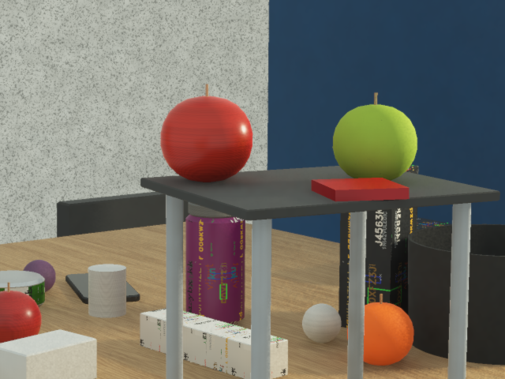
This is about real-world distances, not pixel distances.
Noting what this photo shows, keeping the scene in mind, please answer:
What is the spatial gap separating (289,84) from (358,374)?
3.699ft

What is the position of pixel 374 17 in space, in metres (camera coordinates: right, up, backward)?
(0.193, 0.272, -2.152)

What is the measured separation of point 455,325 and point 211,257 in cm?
48.3

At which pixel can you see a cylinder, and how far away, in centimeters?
(106, 290), 159.5 centimeters

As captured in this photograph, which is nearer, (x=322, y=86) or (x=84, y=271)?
(x=84, y=271)

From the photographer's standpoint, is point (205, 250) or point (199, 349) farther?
point (205, 250)

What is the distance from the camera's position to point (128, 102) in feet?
16.438

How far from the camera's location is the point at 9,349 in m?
1.295

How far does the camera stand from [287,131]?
2340mm

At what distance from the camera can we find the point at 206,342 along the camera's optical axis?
1.388 m

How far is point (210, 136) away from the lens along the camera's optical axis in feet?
3.579

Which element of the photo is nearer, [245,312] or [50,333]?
[50,333]

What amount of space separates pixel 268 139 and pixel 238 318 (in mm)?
851

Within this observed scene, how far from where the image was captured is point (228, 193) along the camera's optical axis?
1.066m

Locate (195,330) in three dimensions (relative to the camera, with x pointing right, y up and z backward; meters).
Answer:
(-0.059, -0.145, -1.399)

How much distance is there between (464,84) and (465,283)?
952 millimetres

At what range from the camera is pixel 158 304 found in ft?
5.481

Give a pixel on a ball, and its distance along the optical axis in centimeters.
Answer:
(321,323), 147.1 centimeters

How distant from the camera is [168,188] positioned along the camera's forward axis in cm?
110.5
